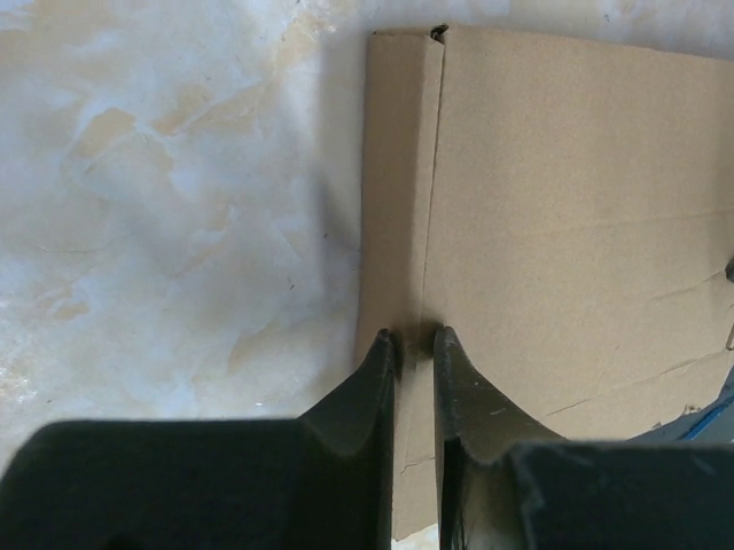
The sideways correction needed to align the end effector with the box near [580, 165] is 5 cm right.
